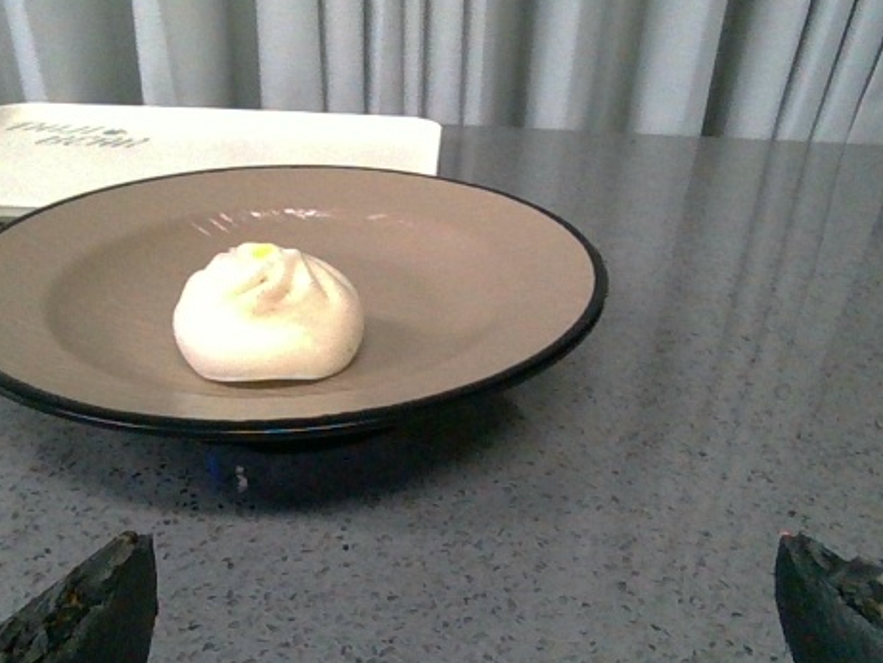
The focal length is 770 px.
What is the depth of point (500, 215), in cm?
31.5
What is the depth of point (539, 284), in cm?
26.5
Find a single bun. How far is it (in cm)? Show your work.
Position in the image: (267, 313)
Endpoints: (175, 313), (362, 313)
Apparent size = 362 − 175 = 187 px
True size ≈ 5.8 cm
Depth = focal length × true size ÷ apparent size = 770 × 5.8 ÷ 187 = 23.9 cm
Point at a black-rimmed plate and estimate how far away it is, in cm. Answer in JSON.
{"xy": [445, 261], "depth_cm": 31.5}
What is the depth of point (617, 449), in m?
0.257
